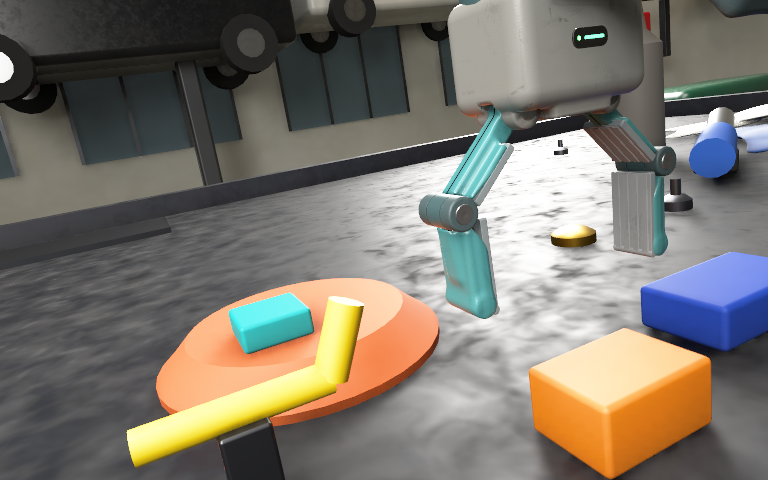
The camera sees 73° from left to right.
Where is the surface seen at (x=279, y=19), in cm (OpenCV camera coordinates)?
(-62.7, -132.2, 313.9)

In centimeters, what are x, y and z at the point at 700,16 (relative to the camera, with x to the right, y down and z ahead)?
(225.4, -159.1, 372.7)

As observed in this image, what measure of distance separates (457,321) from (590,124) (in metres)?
0.205

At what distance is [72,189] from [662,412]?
13.617ft

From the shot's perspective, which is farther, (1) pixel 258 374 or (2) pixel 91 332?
(2) pixel 91 332

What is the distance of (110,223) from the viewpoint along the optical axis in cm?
132.1

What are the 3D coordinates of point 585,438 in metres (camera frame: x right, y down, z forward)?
(0.090, 0.089, 0.234)

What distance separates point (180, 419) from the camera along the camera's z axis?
0.736ft

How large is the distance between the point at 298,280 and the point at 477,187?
41.8 cm

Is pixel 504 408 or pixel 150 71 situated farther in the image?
pixel 150 71

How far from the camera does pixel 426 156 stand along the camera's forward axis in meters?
1.682

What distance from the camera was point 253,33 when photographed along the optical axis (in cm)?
300.7

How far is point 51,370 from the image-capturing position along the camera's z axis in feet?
1.493

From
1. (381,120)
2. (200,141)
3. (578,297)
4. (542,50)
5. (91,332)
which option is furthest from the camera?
(381,120)

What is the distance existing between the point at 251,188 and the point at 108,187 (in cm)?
281.2

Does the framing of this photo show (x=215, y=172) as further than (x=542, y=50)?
Yes

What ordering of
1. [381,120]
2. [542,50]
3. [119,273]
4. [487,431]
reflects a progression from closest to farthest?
1. [542,50]
2. [487,431]
3. [119,273]
4. [381,120]

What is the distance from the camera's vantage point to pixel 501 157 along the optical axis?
0.218 meters

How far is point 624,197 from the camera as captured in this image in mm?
274

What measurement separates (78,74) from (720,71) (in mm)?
4245

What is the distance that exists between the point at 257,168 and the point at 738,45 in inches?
139.92

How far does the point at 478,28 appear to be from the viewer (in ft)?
0.710

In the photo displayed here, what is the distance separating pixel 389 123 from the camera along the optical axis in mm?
4623
